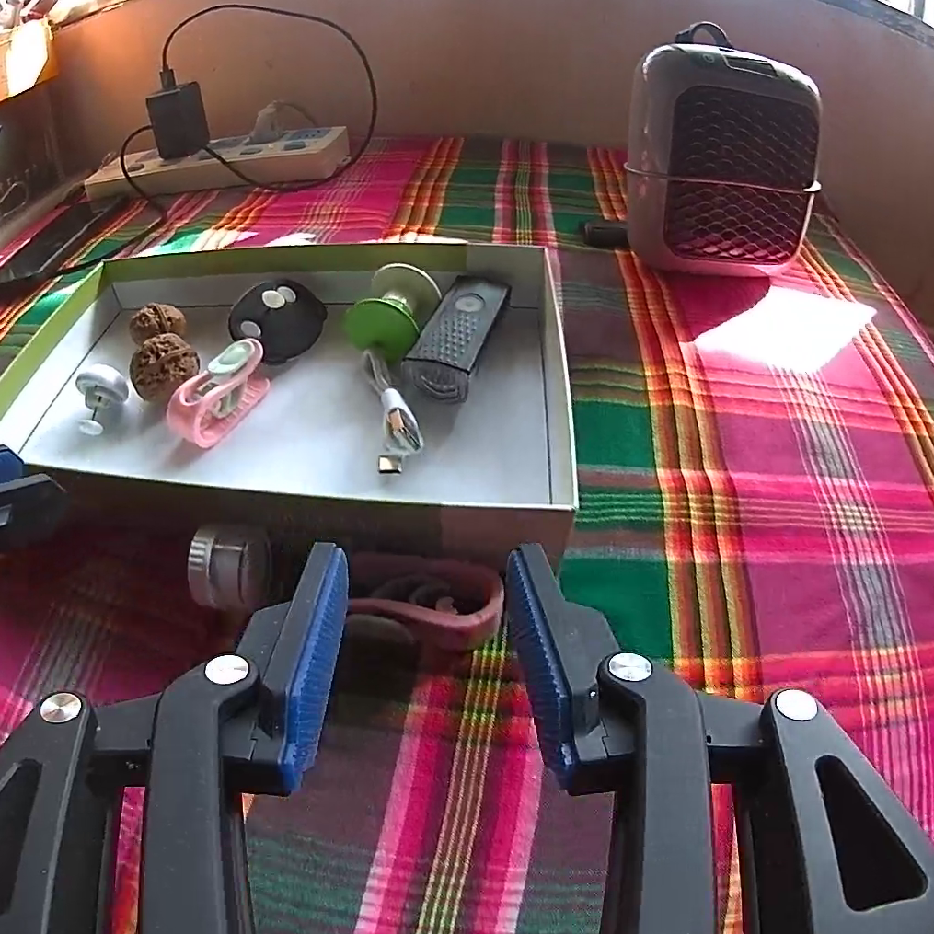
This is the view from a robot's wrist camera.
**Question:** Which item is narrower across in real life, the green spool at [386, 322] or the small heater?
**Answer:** The green spool.

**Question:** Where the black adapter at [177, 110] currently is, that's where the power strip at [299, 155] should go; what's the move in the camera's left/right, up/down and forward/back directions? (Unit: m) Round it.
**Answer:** Left 0.12 meters / up 0.06 meters / forward 0.00 meters.

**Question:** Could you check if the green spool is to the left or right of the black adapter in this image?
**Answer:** Right.

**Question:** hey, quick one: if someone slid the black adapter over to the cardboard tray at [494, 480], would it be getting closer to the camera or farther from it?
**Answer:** Closer.

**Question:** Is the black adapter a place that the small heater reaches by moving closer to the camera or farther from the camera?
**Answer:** Farther.

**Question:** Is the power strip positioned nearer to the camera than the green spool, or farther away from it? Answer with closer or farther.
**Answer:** Farther.

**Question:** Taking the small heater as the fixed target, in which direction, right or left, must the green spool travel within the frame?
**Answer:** Right.

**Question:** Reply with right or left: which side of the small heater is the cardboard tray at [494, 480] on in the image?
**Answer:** Left.

